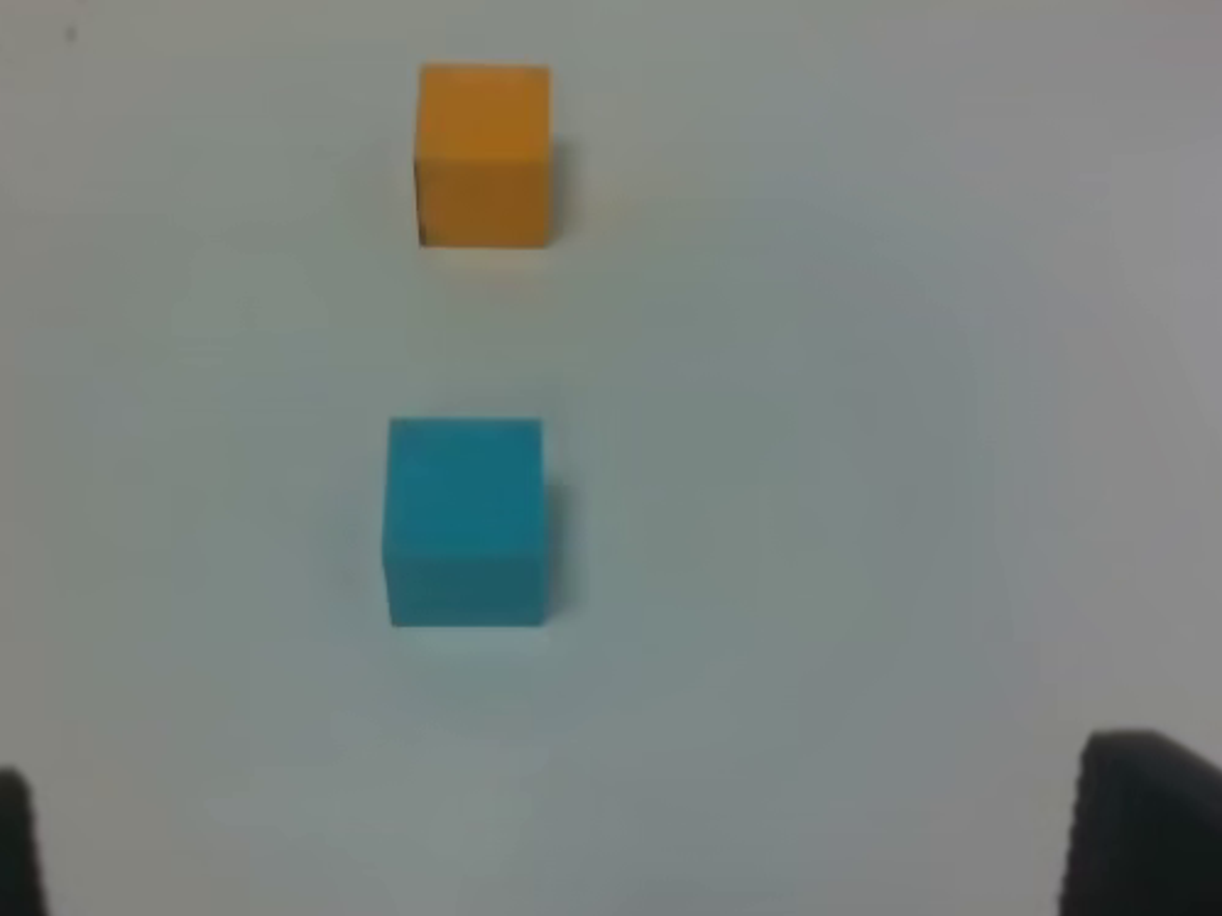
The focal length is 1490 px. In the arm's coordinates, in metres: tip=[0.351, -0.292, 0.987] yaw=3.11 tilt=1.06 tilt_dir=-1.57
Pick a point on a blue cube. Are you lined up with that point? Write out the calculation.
Blue cube: pixel (466, 522)
Spot straight below the gripper: below the picture
Gap right in the picture: about -0.010 m
Gap up in the picture: about 0.166 m
Picture right, in the arm's axes = (cos(yaw), sin(yaw)) = (cos(3.11), sin(3.11)) = (-1.000, 0.032)
Picture up, in the arm's axes = (-sin(yaw), cos(yaw)) = (-0.032, -1.000)
Move = gap right * picture right + gap up * picture up = -0.010 * (-1.000, 0.032) + 0.166 * (-0.032, -1.000) = (0.005, -0.166) m
New position = tip + move = (0.351, -0.292) + (0.005, -0.166) = (0.356, -0.458) m
Length of the move = sqrt(0.005^2 + (-0.166)^2) = 0.166 m
Lined up (within 0.02 m)? 0.166 >= 0.02, so no
